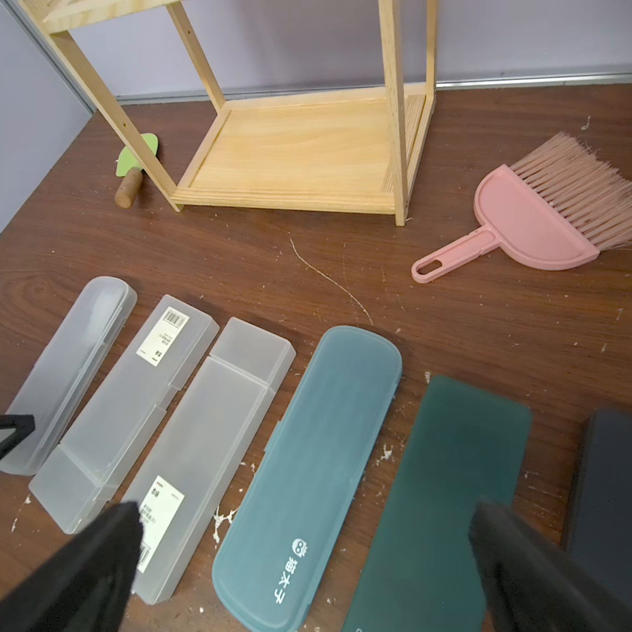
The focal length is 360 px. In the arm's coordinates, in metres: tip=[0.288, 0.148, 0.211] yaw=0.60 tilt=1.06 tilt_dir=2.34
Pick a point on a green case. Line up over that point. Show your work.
Green case: at (455, 470)
Going straight down, the gripper lands at: (373, 551)
Offset right in the picture ~ 0.062 m
Offset up in the picture ~ 0.044 m
Picture right, in the arm's axes = (cos(yaw), sin(yaw)) = (cos(0.60), sin(0.60)) = (0.825, 0.565)
Picture up, in the arm's axes = (-sin(yaw), cos(yaw)) = (-0.565, 0.825)
Move = offset right * picture right + offset up * picture up = 0.062 * (0.825, 0.565) + 0.044 * (-0.565, 0.825) = (0.026, 0.071) m
New position = tip + move = (0.288, 0.148) + (0.026, 0.071) = (0.314, 0.219) m
Length of the move = sqrt(0.026**2 + 0.071**2) = 0.076 m
Already lined up (within 0.02 m)? 0.076 >= 0.02, so no
